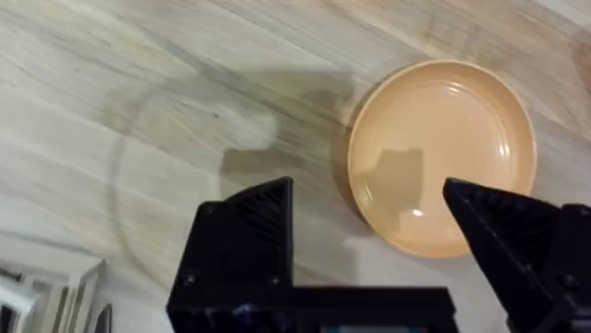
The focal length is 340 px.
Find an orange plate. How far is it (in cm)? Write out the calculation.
Pixel: (441, 128)
Endpoints: (369, 222), (507, 87)
Span in the image = √((507 − 369)² + (222 − 87)²) = 193 px
Actual span ≈ 18.9 cm
Distance from the camera = focal length × actual span ÷ span in the image = 340 × 18.9 ÷ 193 = 33.3 cm
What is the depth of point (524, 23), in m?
0.334
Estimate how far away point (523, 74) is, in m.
0.335
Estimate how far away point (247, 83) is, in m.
0.313
